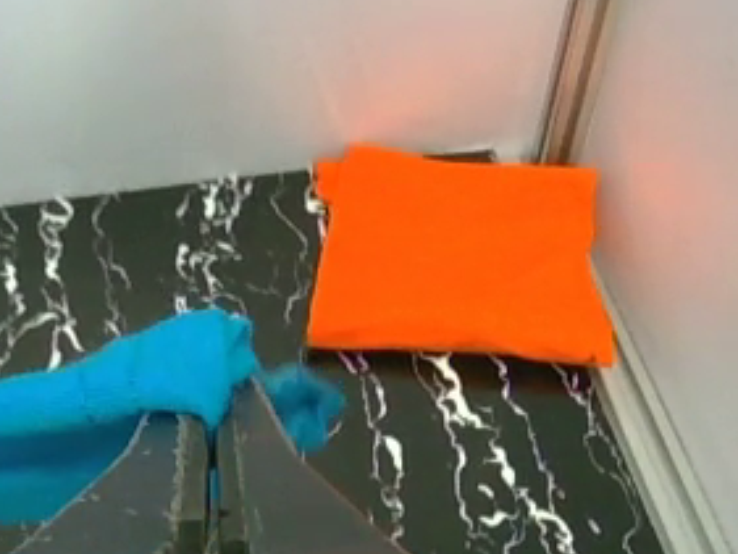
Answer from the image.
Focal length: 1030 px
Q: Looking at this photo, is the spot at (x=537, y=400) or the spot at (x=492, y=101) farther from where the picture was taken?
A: the spot at (x=492, y=101)
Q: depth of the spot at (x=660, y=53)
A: 28.3 inches
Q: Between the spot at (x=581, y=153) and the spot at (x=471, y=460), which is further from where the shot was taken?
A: the spot at (x=581, y=153)
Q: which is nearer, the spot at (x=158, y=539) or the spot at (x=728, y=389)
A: the spot at (x=158, y=539)
